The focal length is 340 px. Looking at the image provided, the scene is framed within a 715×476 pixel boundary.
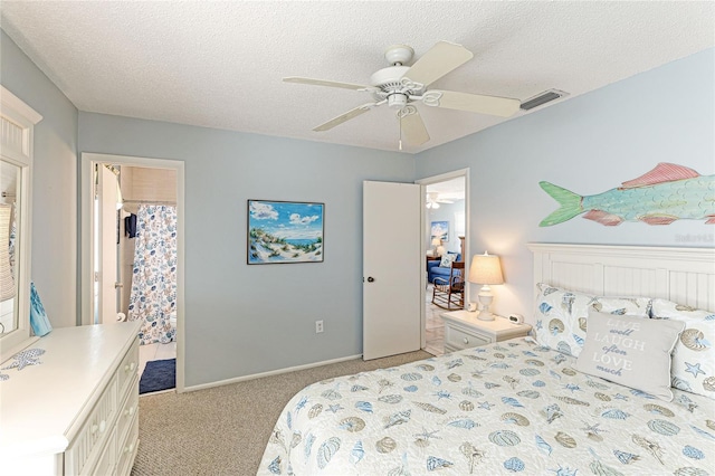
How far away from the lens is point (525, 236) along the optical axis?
2865 mm

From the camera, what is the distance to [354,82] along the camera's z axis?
220 centimetres

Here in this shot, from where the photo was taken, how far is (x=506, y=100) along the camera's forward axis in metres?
1.68

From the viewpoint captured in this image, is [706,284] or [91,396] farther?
[706,284]

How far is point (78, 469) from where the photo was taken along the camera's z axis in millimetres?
1116

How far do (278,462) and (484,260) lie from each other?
7.17 ft

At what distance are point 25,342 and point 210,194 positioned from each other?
175cm

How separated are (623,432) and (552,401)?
0.28 metres

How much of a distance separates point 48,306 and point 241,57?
1.90 m

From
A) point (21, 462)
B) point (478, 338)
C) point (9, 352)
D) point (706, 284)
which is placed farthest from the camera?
point (478, 338)

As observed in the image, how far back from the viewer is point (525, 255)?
9.39 feet

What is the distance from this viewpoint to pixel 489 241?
322 cm

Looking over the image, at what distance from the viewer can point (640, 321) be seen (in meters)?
1.78

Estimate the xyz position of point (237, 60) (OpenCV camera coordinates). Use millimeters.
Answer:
(-684, -1008, 1948)

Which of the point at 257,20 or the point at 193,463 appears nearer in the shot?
the point at 257,20

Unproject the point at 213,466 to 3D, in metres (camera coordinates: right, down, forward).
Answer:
(-0.88, 1.40, 2.10)

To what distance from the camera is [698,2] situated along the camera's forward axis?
4.85 ft

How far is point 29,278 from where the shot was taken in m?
1.73

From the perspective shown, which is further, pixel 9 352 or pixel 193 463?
pixel 193 463

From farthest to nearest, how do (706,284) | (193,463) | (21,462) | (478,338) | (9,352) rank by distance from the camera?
(478,338)
(193,463)
(706,284)
(9,352)
(21,462)

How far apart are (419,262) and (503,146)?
160 centimetres

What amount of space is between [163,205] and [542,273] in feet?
14.8

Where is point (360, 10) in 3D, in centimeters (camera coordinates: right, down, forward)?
(1, -100, 150)
